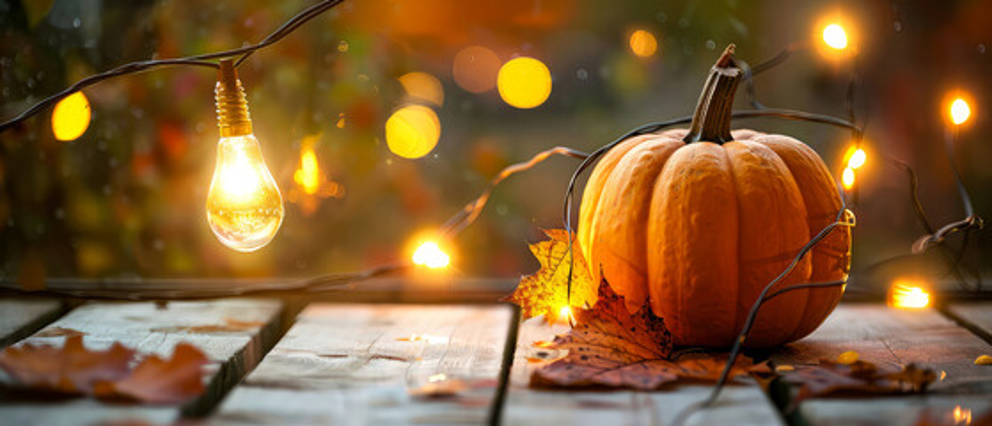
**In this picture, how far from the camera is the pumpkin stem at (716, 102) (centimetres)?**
70.6 centimetres.

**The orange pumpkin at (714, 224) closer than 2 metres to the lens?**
Yes.

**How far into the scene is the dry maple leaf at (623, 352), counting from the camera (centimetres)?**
67.0 centimetres.

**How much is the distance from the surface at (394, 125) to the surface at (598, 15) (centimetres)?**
17.5 centimetres.

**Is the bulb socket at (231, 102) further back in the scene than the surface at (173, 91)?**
No.

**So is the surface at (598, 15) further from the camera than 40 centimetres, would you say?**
Yes.

